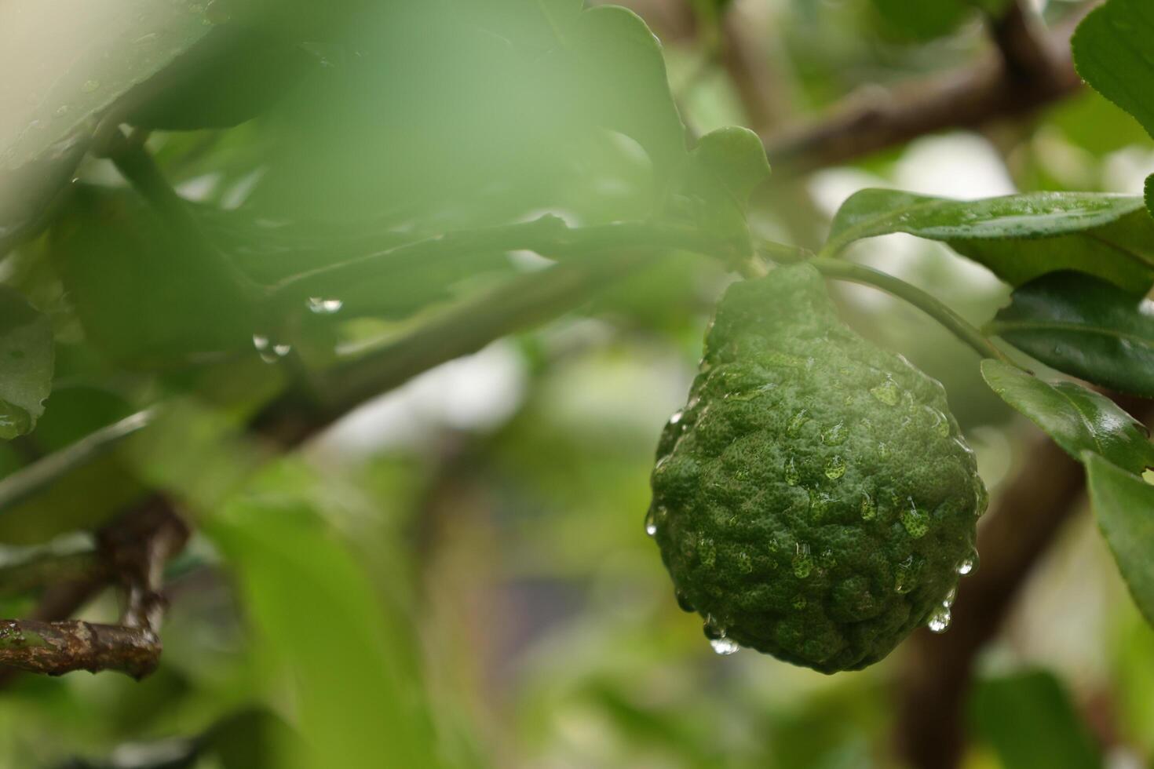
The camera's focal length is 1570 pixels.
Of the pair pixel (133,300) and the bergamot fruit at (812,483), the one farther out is pixel (133,300).
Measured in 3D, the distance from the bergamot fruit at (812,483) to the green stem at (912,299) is 3.9 centimetres.
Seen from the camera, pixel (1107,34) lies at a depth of 25.2 centimetres.
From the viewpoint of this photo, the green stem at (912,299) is 26.8 centimetres away.
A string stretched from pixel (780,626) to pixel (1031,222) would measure 7.6 centimetres.
